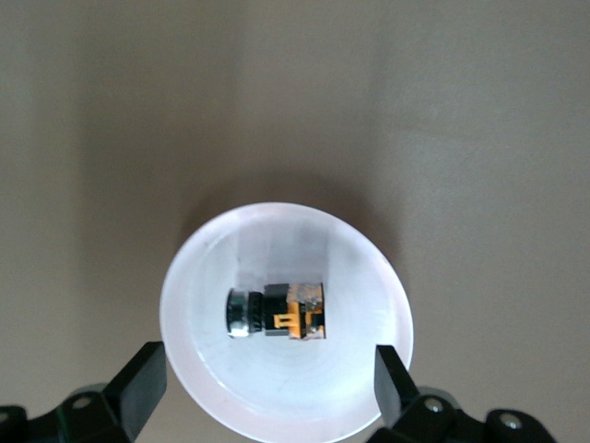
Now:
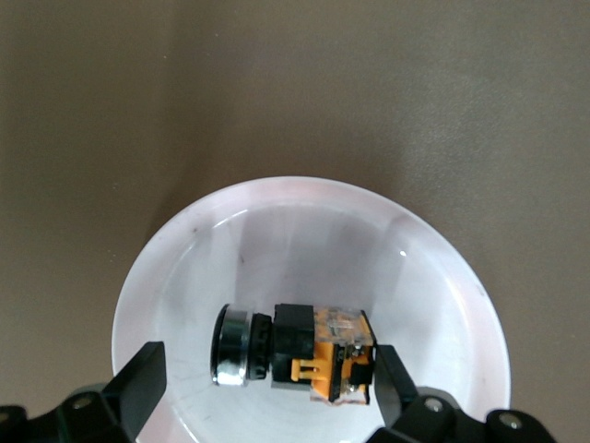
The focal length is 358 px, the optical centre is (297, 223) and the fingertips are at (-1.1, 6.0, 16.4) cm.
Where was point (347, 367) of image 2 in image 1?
[308, 317]
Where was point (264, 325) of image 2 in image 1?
[256, 297]
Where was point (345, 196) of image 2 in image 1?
[298, 212]
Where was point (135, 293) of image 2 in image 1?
[171, 289]
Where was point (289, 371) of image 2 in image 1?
[273, 322]
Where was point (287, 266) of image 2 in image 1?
[269, 259]
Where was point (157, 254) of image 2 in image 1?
[182, 262]
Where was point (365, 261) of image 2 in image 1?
[319, 251]
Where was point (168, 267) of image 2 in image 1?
[191, 269]
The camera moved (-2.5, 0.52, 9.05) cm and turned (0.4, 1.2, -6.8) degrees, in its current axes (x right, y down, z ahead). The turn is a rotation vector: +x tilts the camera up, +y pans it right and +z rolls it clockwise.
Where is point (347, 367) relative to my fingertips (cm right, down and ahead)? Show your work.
Match in image 1: (308, 317)
Lens distortion: small
With the camera's turn undone = (308, 317) rotated by (-0.4, -1.2, 6.8) degrees = (289, 320)
Shift in x = 289 - 347 = -58 px
Pixels from centre = 289 - 297 = -8 px
Depth = (focal length * move right - pixels from centre * move ahead) / shift = (358 * (-2.5) - (-8) * 9.05) / (-58) = (-895 - (-72.4)) / (-58) = -822.6 / (-58) = 14.2 cm
Right of the camera = (x - centre x) * depth / focal length = (347 - 297) * 14.2 / 358 = 2.0 cm
Down from the camera = (y - centre y) * depth / focal length = (367 - 223) * 14.2 / 358 = 5.7 cm
Offset = (right, down, depth) - fingertips = (2.0, 5.7, 14.2) - (-1.1, 6.0, 16.4) = (3.1, -0.3, -2.2) cm
If I closed now, would that point be between the fingertips? maybe
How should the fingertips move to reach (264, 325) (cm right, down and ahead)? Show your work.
Match in image 1: (256, 297)
Lens distortion: small
With the camera's turn undone = (256, 297) rotated by (-0.4, -1.2, 6.8) degrees = (240, 294)
Shift in y = 294 - 325 = -31 px
Pixels from centre = 294 - 223 = 71 px
Depth = (focal length * move down - pixels from centre * move ahead) / shift = (358 * 0.52 - 71 * 9.05) / (-31) = (186.16 - 642.55) / (-31) = -456.39 / (-31) = 14.7 cm
Right of the camera = (x - centre x) * depth / focal length = (264 - 297) * 14.7 / 358 = -1.4 cm
Down from the camera = (y - centre y) * depth / focal length = (325 - 223) * 14.7 / 358 = 4.2 cm
Offset = (right, down, depth) - fingertips = (-1.4, 4.2, 14.7) - (-1.1, 6.0, 16.4) = (-0.3, -1.8, -1.7) cm
If I closed now, would that point be between the fingertips? no
